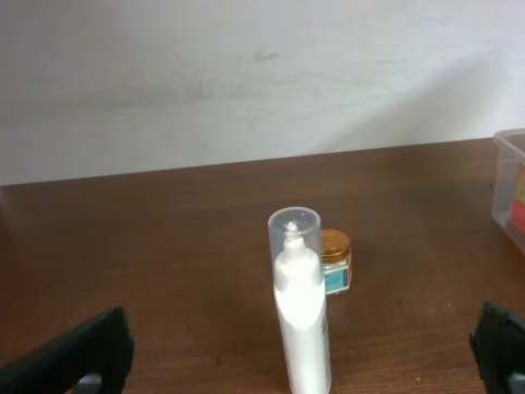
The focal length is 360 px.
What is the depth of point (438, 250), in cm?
37.8
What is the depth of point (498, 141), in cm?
37.4
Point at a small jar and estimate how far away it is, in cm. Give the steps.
Position in the image: (335, 240)
Endpoints: (334, 229), (338, 292)
Span in pixels = √((338 − 334)² + (292 − 229)²) = 63 px
Actual span ≈ 5.9 cm
Distance = focal length × actual span ÷ span in pixels = 360 × 5.9 ÷ 63 = 33.7 cm
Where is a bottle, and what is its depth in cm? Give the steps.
Position in the image: (294, 222)
Endpoints: (276, 303), (325, 299)
Span in pixels = √((325 − 276)² + (303 − 299)²) = 49 px
Actual span ≈ 2.8 cm
Distance = focal length × actual span ÷ span in pixels = 360 × 2.8 ÷ 49 = 20.6 cm
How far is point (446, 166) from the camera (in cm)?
54.6
